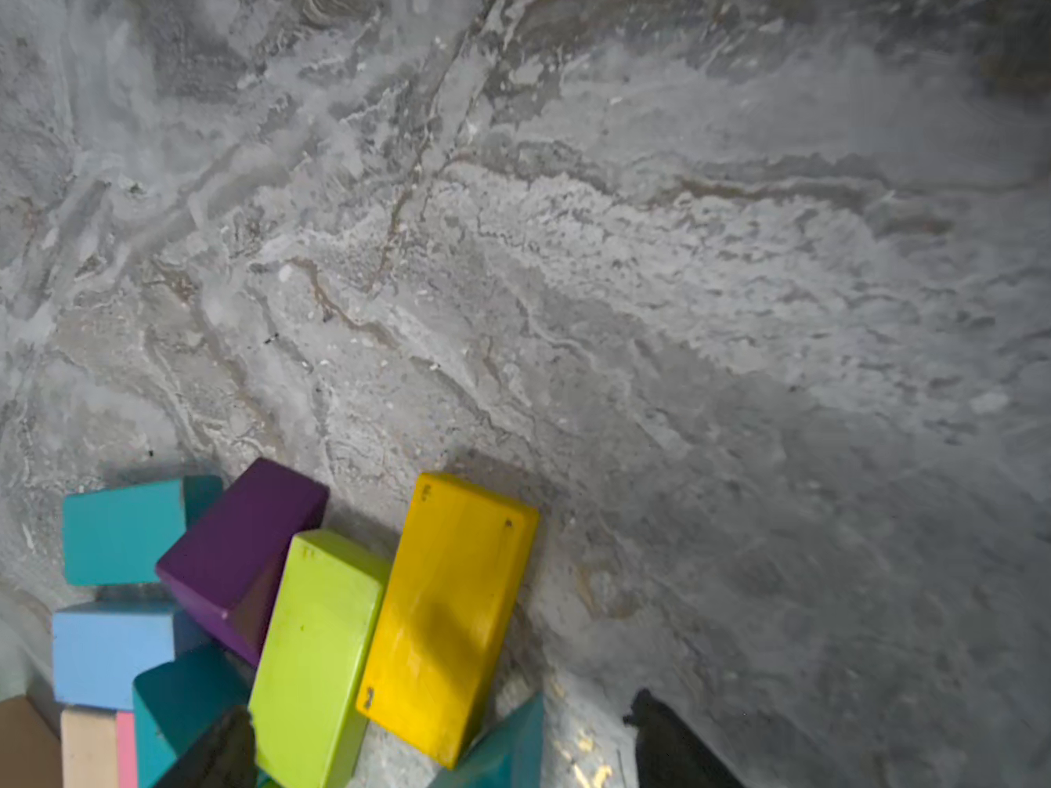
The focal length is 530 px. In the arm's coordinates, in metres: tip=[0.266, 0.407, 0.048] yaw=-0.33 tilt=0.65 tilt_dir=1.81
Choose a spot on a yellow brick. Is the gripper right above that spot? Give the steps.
Yellow brick: at (453, 612)
Going straight down, the gripper lands at: (498, 682)
Error right in the picture ≈ -0.009 m
Error up in the picture ≈ 0.015 m
Picture right, in the arm's axes = (cos(yaw), sin(yaw)) = (cos(-0.33), sin(-0.33)) = (0.946, -0.324)
Picture up, in the arm's axes = (-sin(yaw), cos(yaw)) = (0.324, 0.946)
Move = error right × picture right + error up × picture up = -0.009 × (0.946, -0.324) + 0.015 × (0.324, 0.946) = (-0.004, 0.017) m
Target = tip + move = (0.266, 0.407) + (-0.004, 0.017) = (0.262, 0.424) m
Distance to move = √((-0.004)² + 0.017²) = 0.017 m
Lined up (within 0.02 m)? 0.017 < 0.02, so yes
